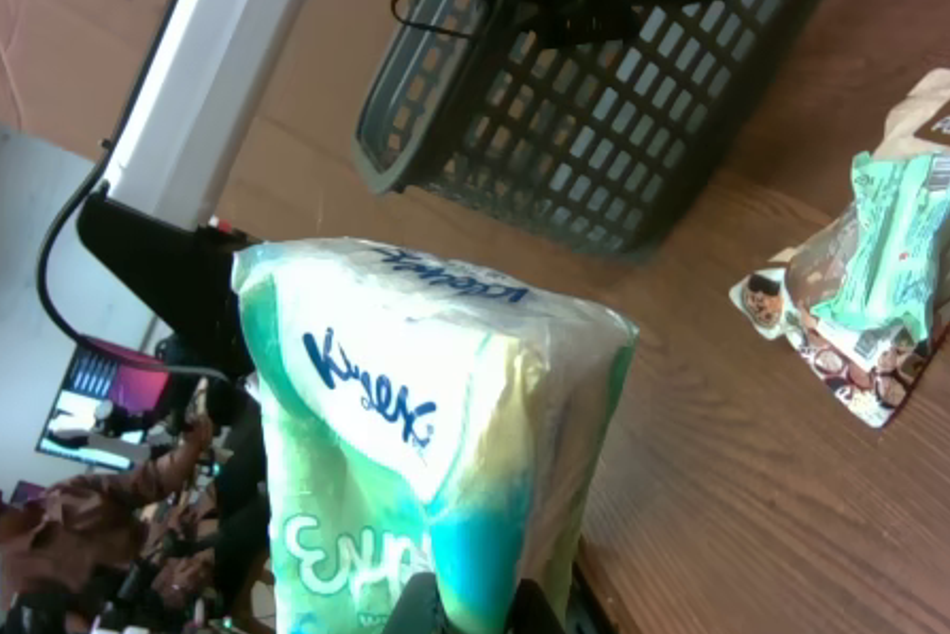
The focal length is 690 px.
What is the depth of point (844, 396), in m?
0.446
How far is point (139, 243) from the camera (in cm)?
37.4
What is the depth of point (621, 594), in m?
0.566
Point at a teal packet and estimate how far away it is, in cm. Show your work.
Position in the image: (912, 192)
Endpoints: (875, 328), (923, 156)
Apparent span = sqrt((923 - 875)**2 + (328 - 156)**2) = 179 px
Physical span ~ 11.2 cm
Distance from the camera = focal length * physical span / apparent span = 690 * 11.2 / 179 = 43.2 cm
